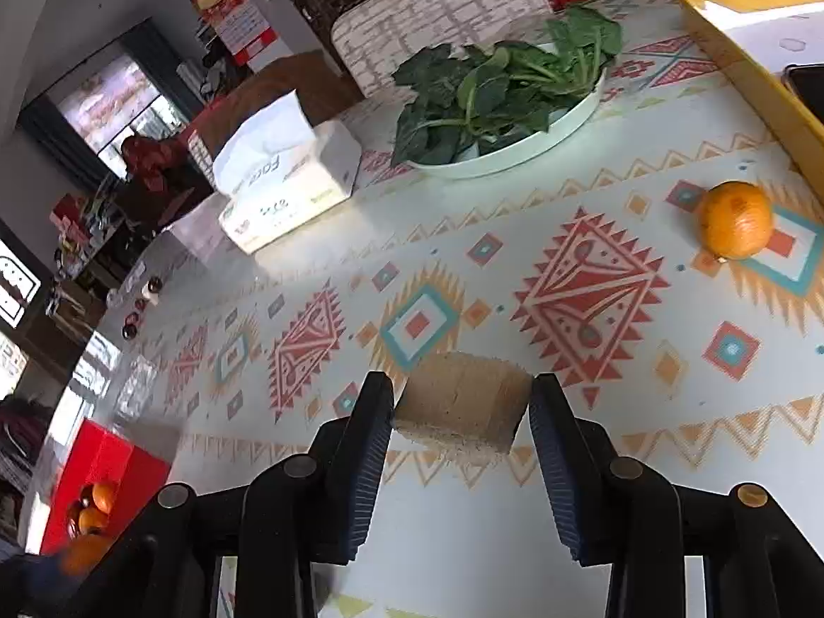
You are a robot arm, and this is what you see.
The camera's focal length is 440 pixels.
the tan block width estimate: 3.3 centimeters
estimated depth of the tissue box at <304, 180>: 36.0 centimeters
